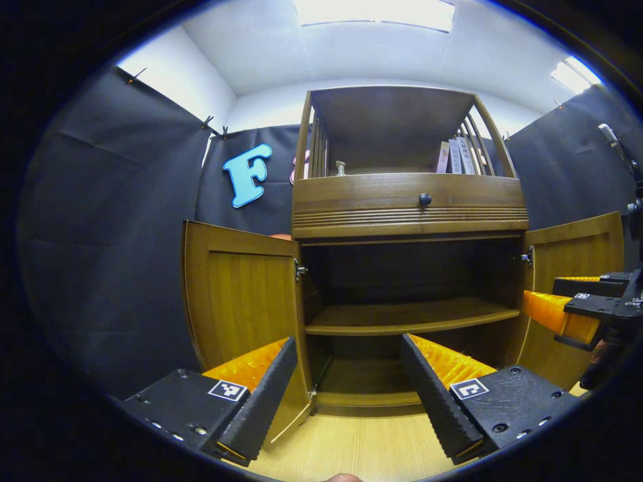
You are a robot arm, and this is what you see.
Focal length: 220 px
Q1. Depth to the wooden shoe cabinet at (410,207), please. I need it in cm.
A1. 39.4cm

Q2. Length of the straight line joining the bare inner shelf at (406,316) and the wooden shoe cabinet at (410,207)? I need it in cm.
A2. 30.1cm

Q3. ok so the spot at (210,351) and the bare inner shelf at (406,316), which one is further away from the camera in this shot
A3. The bare inner shelf at (406,316)

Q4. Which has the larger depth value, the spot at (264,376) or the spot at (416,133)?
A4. The spot at (416,133)

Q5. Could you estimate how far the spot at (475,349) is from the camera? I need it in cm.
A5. 50.6cm

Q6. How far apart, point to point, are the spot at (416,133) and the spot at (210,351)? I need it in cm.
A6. 98.1cm

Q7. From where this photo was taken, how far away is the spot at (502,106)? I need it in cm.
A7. 91.5cm

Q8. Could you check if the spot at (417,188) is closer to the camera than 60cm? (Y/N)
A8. Y

